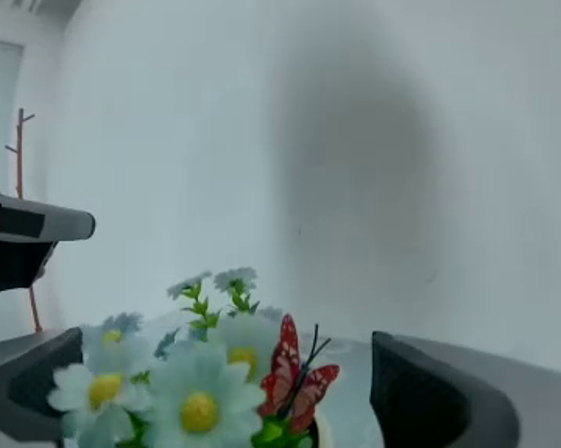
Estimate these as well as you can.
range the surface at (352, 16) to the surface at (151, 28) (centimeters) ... 58.0
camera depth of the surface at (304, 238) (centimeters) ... 35.9
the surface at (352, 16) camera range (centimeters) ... 29.6
